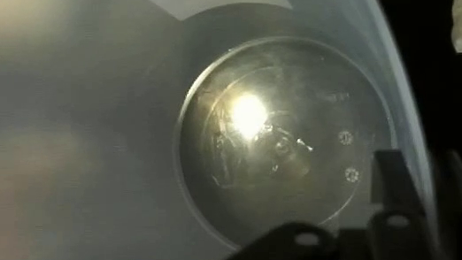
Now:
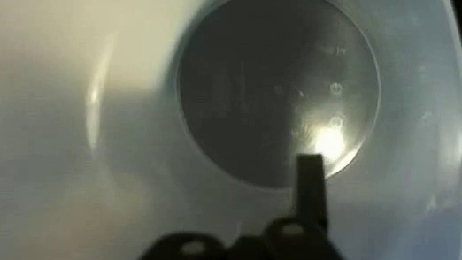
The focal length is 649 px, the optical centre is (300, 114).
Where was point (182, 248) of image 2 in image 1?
on the gripper
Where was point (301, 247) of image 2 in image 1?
on the gripper
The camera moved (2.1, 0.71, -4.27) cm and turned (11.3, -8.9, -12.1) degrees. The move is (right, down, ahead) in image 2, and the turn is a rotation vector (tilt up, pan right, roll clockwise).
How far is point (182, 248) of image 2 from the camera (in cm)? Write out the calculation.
Match in image 1: it moves with the camera, so can't triangulate
Depth by eye: about 11.6 cm
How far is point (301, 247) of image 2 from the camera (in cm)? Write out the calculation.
Match in image 1: it moves with the camera, so can't triangulate
Depth by eye: about 11.9 cm
